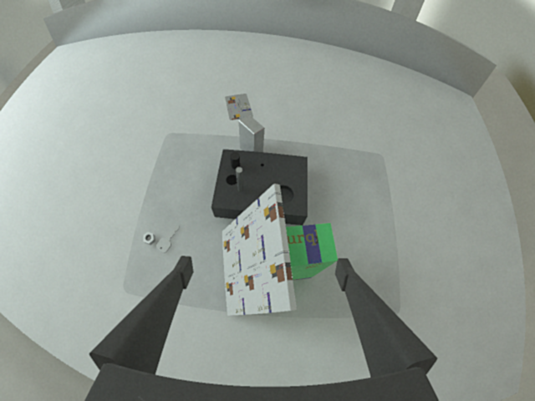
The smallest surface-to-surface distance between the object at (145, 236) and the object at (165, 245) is 0.7 centimeters.
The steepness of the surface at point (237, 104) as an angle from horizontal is 0 degrees.
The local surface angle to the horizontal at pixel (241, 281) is 63 degrees.
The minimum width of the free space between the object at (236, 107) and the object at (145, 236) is 29.4 centimeters.
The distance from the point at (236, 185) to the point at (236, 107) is 23.8 centimeters.
